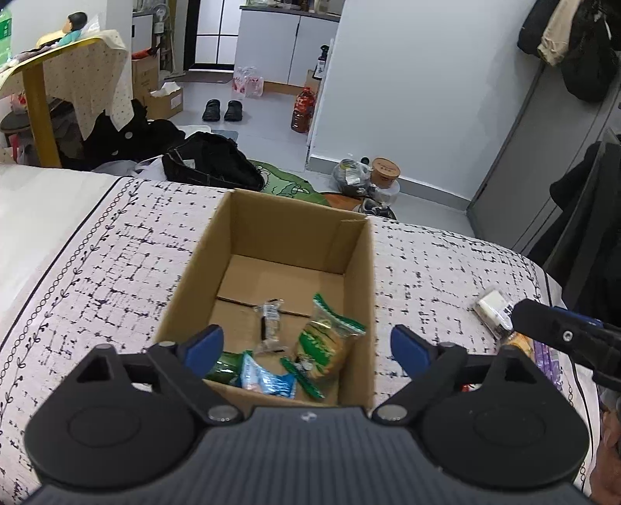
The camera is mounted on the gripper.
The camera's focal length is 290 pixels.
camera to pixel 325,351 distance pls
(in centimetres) 23 centimeters
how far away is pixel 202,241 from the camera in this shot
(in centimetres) 24 centimeters
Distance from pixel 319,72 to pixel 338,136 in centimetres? 42 centimeters
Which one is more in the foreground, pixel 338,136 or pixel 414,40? pixel 414,40
